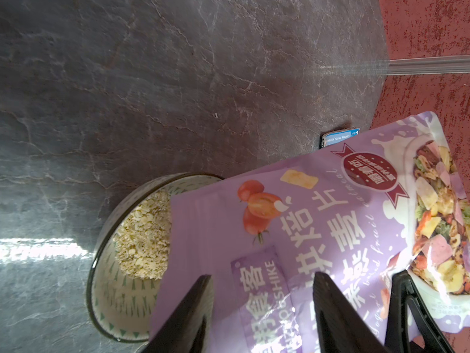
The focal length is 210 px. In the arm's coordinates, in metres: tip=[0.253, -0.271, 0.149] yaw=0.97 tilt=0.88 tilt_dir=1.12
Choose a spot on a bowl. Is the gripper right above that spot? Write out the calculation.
Bowl: at (120, 295)
Spot straight below the gripper: (263, 284)
Gap right in the picture ≈ -0.037 m
Gap up in the picture ≈ -0.047 m
Picture right, in the arm's axes = (cos(yaw), sin(yaw)) = (cos(0.97), sin(0.97)) = (0.565, 0.825)
Picture up, in the arm's axes = (-sin(yaw), cos(yaw)) = (-0.825, 0.565)
Move = gap right × picture right + gap up × picture up = -0.037 × (0.565, 0.825) + (-0.047) × (-0.825, 0.565) = (0.018, -0.057) m
New position = tip + move = (0.253, -0.271) + (0.018, -0.057) = (0.271, -0.328) m
Length of the move = √(0.018² + (-0.057)²) = 0.060 m
Lined up (within 0.02 m)? 0.060 ≥ 0.02, so no
